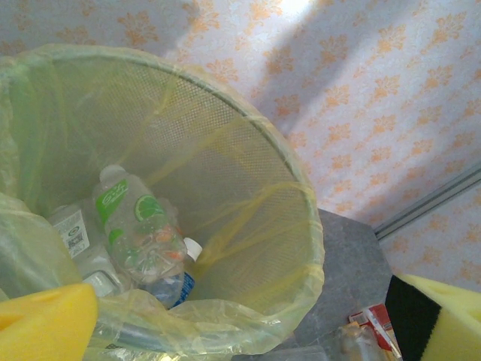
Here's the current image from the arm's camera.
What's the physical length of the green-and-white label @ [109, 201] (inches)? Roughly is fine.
approx. 2 in
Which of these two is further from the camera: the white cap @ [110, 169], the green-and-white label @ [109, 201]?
the white cap
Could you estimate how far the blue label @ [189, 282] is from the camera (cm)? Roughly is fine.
approx. 38 cm
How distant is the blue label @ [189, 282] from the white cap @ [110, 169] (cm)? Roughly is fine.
approx. 17 cm
